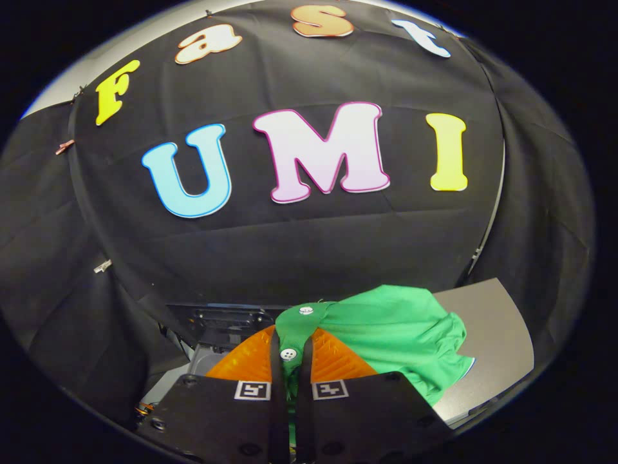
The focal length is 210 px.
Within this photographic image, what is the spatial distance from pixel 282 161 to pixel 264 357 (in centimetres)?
56.9

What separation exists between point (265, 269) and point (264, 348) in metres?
0.669

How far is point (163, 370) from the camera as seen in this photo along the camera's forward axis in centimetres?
90.6

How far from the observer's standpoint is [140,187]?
1.879 ft

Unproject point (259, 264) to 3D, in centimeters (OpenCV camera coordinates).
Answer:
(-17.6, 13.4, 73.5)

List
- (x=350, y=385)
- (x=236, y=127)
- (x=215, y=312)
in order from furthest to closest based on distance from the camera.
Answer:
1. (x=236, y=127)
2. (x=215, y=312)
3. (x=350, y=385)

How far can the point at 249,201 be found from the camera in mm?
624

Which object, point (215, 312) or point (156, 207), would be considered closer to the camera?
point (215, 312)

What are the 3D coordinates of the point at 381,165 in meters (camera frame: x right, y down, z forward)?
(0.213, -0.223, 0.563)

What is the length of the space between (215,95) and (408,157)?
60.6 centimetres

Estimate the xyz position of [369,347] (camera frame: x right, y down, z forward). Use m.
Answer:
(0.040, 0.084, 0.112)

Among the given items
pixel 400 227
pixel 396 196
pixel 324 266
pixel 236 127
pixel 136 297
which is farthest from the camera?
pixel 136 297

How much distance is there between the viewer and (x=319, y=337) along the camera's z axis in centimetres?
11.4

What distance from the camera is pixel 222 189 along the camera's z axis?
1.966 feet

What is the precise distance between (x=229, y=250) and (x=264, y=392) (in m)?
0.702

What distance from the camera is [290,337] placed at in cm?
11.3

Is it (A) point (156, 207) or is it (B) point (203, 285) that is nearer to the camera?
(A) point (156, 207)

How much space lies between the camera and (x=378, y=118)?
488 millimetres

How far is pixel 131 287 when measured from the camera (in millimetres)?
780

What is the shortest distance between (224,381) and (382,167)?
63.4 cm

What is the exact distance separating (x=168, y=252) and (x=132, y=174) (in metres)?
0.392

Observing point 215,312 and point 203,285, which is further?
point 203,285

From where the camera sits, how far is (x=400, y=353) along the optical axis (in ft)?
0.345
